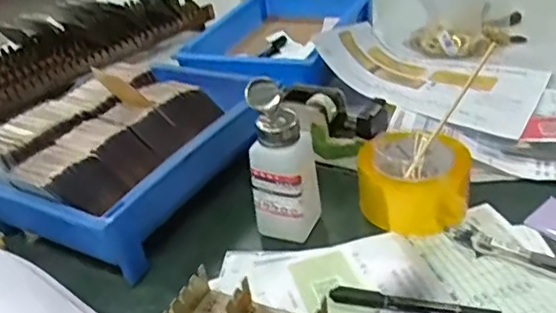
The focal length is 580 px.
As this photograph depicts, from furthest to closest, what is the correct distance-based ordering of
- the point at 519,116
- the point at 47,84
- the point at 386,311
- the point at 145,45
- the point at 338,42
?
the point at 145,45 → the point at 47,84 → the point at 338,42 → the point at 519,116 → the point at 386,311

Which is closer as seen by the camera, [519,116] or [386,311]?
[386,311]

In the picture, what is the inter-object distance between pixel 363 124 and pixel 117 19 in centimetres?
53.6

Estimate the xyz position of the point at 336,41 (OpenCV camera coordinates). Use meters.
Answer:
(0.076, -0.150, 0.755)

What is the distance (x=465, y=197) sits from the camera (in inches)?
23.07

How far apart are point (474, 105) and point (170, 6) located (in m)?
0.599

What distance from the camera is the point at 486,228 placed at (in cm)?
54.5

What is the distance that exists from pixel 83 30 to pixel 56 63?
0.246ft

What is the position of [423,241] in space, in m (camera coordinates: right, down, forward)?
(0.136, 0.079, 0.541)

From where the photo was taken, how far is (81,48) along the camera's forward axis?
94.7cm

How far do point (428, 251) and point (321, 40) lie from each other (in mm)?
314

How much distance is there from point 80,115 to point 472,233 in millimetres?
408

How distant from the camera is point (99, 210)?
55.8 centimetres

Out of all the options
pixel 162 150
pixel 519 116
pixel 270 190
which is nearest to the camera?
pixel 270 190

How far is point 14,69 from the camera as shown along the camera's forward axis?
899 mm

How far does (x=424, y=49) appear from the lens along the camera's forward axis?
86.9cm

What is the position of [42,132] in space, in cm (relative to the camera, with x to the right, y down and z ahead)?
(-23.6, -2.4, 58.2)

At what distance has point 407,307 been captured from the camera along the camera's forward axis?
0.479 meters

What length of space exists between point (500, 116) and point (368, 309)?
0.333 meters

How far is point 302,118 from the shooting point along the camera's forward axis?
649 millimetres

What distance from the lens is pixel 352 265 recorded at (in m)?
0.534

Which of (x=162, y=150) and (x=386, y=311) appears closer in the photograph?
(x=386, y=311)

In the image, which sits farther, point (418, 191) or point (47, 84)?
point (47, 84)
